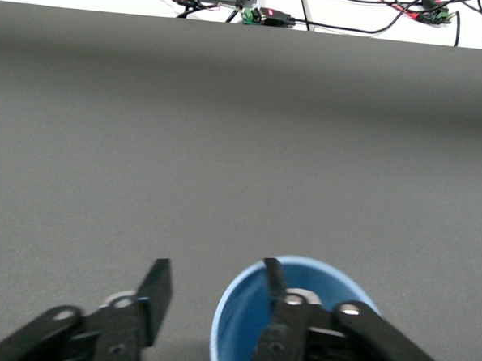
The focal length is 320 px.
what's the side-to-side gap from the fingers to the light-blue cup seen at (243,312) right by 1.3 cm
